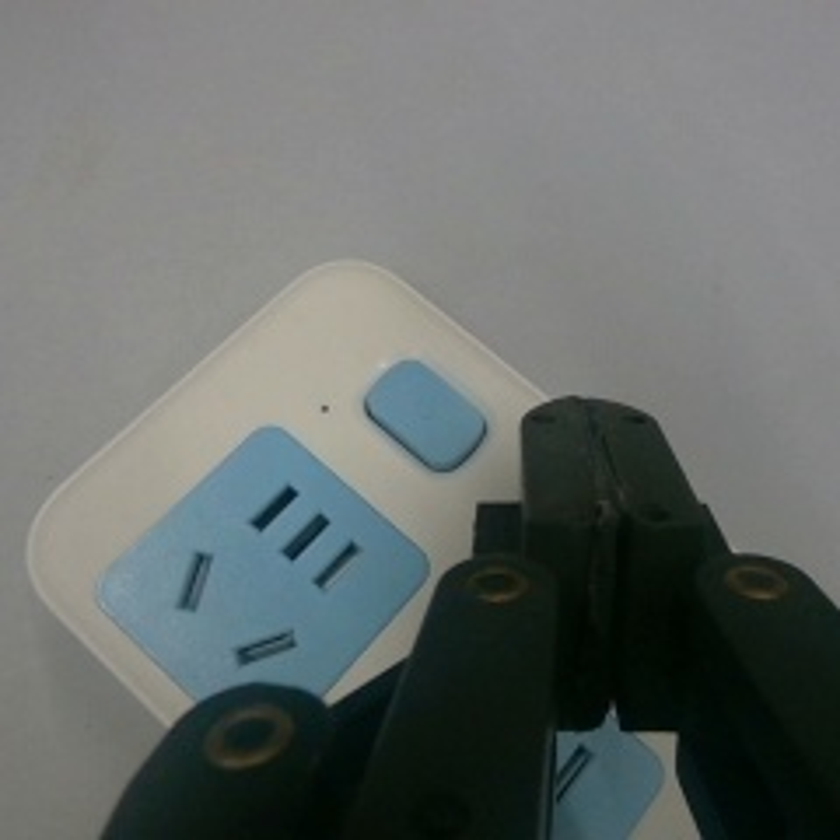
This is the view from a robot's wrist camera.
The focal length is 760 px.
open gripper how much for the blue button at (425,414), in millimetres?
11 millimetres
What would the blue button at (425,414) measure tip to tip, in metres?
0.018 metres
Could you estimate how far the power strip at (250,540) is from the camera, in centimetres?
10.7 centimetres
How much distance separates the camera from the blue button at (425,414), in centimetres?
11.4 centimetres
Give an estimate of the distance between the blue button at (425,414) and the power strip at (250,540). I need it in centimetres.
3.0 centimetres
